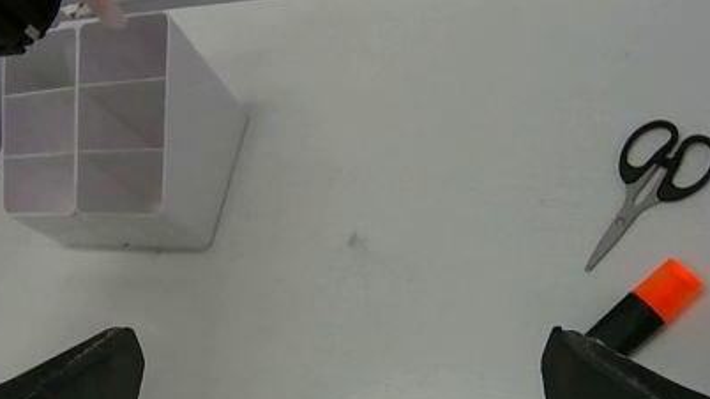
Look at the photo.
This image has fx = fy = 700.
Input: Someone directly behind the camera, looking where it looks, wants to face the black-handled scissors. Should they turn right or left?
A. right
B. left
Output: A.
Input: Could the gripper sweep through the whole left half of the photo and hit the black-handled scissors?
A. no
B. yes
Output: A.
